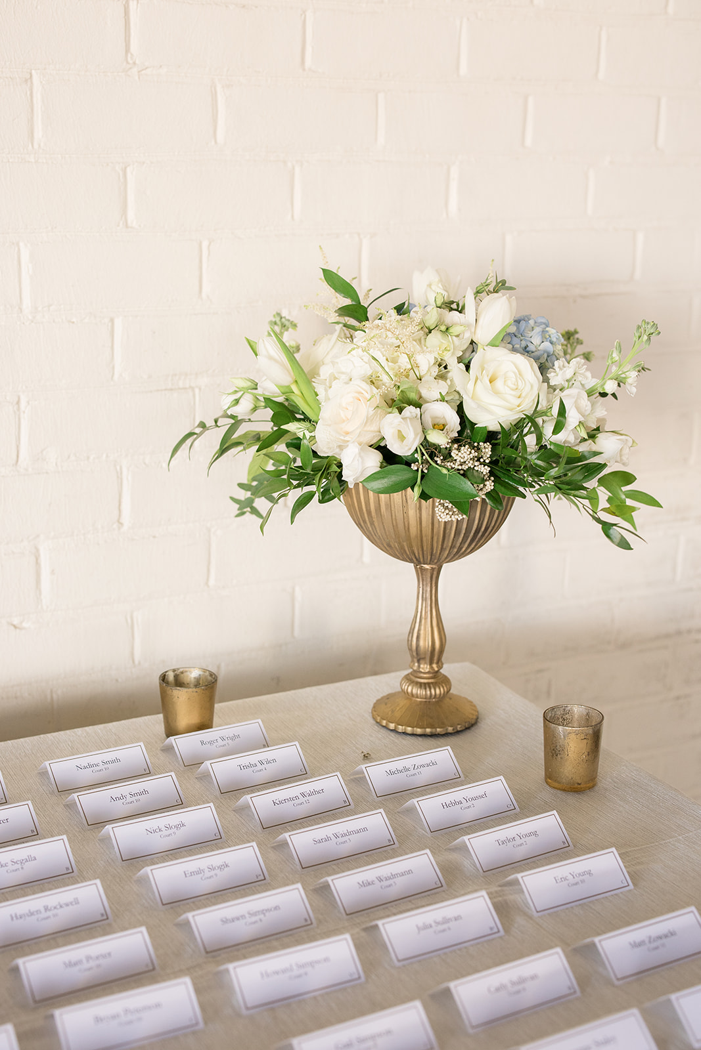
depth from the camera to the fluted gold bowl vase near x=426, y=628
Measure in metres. 1.36
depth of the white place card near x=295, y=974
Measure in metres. 1.01
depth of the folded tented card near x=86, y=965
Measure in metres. 1.01
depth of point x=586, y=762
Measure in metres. 1.23
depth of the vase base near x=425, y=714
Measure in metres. 1.35
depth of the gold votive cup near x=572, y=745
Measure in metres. 1.22
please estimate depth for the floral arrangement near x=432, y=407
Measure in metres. 1.21
